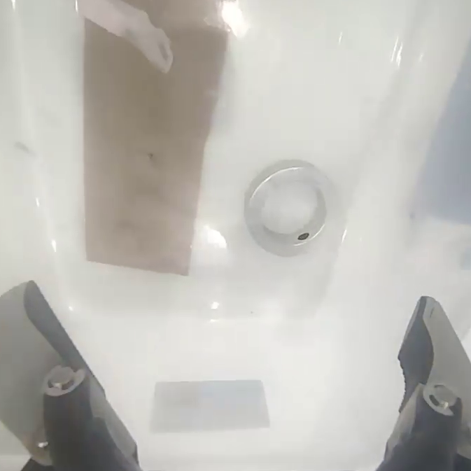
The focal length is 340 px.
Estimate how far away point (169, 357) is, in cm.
24.8
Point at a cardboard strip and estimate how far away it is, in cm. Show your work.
Pixel: (143, 147)
Edges: (82, 88), (217, 95)
Apparent span = sqrt((217 - 82)**2 + (95 - 88)**2) = 135 px
Actual span ~ 6.4 cm
Depth = focal length * actual span / apparent span = 340 * 6.4 / 135 = 16.1 cm
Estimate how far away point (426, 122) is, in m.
0.173
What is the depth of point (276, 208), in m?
0.194
